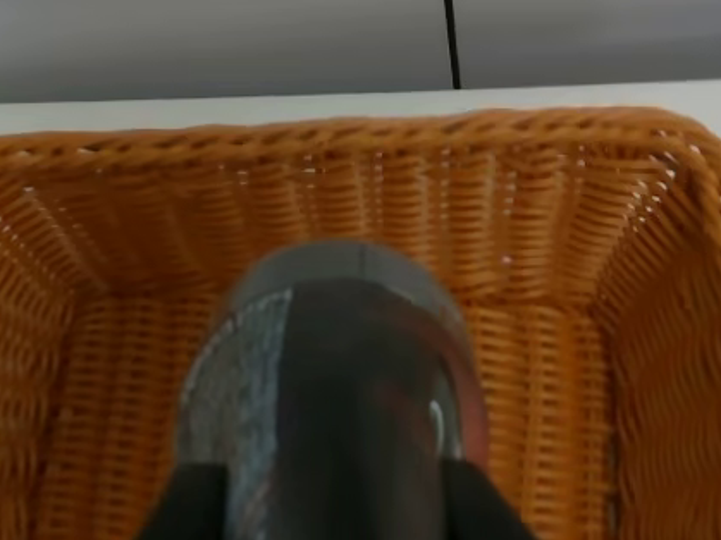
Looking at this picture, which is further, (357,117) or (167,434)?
(167,434)

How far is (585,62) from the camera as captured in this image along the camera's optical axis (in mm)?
488

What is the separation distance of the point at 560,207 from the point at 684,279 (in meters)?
0.049

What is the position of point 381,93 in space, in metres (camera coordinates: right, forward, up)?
(0.009, 0.471, 0.080)

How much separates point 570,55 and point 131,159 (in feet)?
0.725

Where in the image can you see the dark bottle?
(336, 447)

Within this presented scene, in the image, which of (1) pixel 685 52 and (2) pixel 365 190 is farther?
(1) pixel 685 52

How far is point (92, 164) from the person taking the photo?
0.368 m

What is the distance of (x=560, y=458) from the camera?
0.379 metres

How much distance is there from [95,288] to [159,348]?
0.041 meters

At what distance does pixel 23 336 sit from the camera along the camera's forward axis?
410 mm

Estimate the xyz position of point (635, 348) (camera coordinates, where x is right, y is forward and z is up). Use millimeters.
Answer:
(96, 372, -28)

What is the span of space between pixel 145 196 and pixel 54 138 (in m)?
0.039

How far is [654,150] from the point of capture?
1.121 feet

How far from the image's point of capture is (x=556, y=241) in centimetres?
38.1

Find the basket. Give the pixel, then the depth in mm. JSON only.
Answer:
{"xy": [319, 135], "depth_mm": 355}

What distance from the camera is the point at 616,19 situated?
46.0 centimetres

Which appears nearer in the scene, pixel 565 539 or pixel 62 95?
pixel 565 539

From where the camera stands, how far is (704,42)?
18.75 inches
